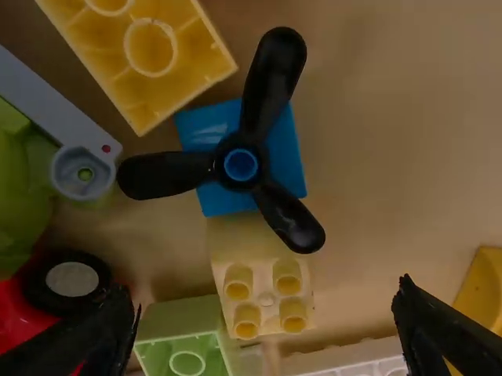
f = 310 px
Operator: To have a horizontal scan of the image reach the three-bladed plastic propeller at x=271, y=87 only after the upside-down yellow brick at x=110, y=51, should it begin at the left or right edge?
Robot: left
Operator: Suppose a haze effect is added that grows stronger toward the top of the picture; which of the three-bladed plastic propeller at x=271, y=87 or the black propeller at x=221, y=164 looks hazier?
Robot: the three-bladed plastic propeller
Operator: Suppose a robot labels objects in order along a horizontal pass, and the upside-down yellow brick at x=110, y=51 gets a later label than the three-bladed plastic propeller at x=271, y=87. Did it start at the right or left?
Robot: right
